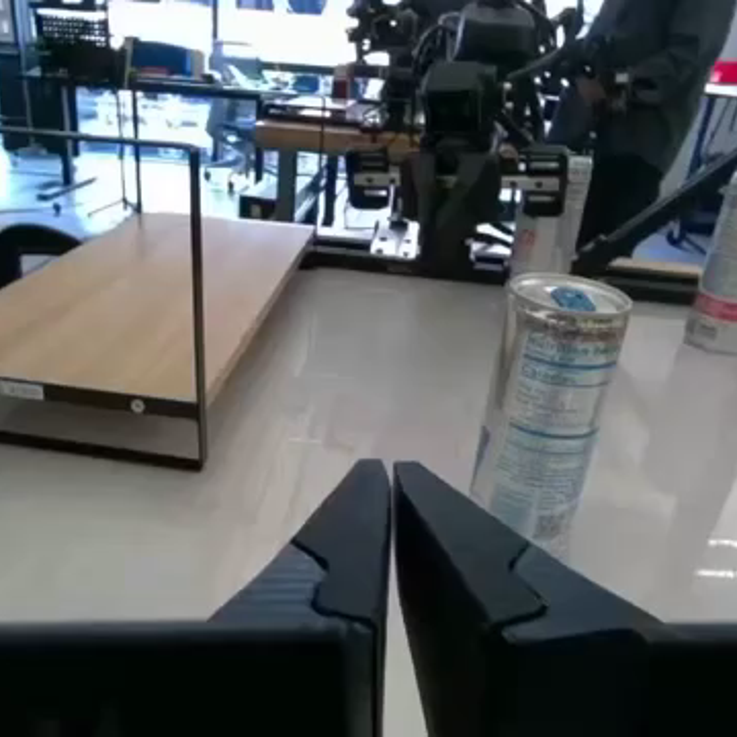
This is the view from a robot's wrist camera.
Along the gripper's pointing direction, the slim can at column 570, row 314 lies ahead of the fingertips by 17.0 centimeters.
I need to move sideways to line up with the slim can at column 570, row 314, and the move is 8.9 centimeters to the right.
